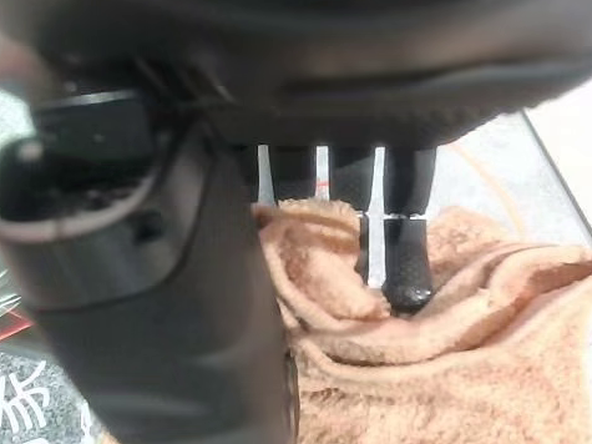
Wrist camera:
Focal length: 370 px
Question: Could you check if the point at (54,334) is closer to the camera than 100 millimeters? (yes/no)
Answer: yes

Question: From where the camera stands, is the point at (288,356) or the point at (29,41) closer? Reply in plain English.
Answer: It's the point at (29,41).

Question: What depth would a depth sensor at the camera report for the point at (497,65)? No need to be exact. Reply in plain English.
Answer: 51 millimeters or so.

Question: How far away does the point at (396,404) sit from the point where this was shot? No need to be exact. Reply in plain English.
Answer: That's 99 millimeters.

Question: Report the depth value at the point at (545,368). No need to be exact. Reply in plain English.
Answer: It's 104 millimeters away.

Question: Camera distance of the point at (61,19)? No need to be exact. Reply in plain English.
Answer: That's 45 millimeters.

